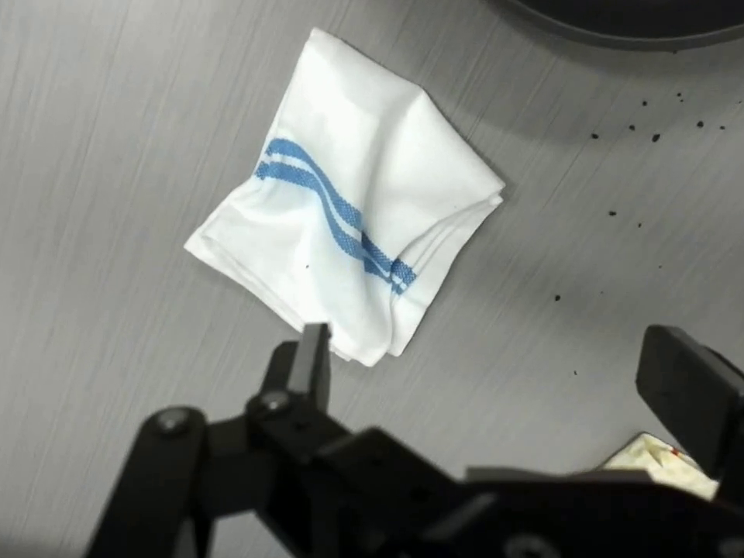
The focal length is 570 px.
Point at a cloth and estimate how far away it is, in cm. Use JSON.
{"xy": [352, 202], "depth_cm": 32.1}
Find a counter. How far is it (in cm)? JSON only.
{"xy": [74, 272], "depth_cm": 36.4}
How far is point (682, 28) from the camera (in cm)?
26.9
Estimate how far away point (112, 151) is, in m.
0.33
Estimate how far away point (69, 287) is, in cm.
36.9
